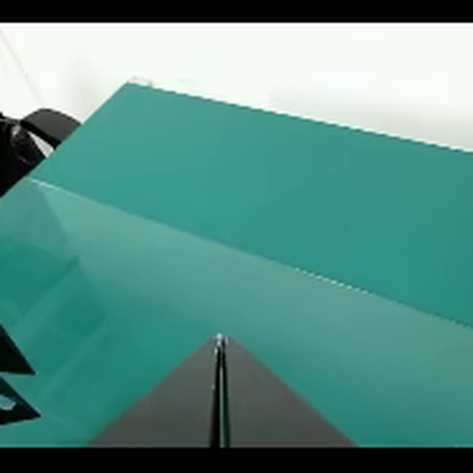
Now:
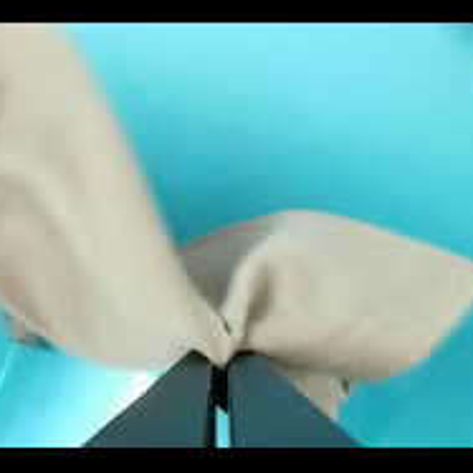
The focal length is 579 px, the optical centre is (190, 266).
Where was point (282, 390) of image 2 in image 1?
on the gripper
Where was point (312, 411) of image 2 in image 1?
on the gripper
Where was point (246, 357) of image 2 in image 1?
on the gripper
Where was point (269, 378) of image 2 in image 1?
on the gripper
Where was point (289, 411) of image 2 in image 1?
on the gripper
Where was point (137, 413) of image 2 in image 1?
on the gripper
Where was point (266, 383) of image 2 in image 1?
on the gripper
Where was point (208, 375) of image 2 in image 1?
on the gripper
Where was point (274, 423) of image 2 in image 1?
on the gripper
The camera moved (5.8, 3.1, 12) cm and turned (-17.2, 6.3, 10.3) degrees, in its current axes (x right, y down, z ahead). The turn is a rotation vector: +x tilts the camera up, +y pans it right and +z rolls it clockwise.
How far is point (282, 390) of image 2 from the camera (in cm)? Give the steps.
Match in image 1: it moves with the camera, so can't triangulate
Estimated depth ≈ 12.6 cm
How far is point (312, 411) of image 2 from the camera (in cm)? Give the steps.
Match in image 1: it moves with the camera, so can't triangulate
Estimated depth ≈ 11.6 cm
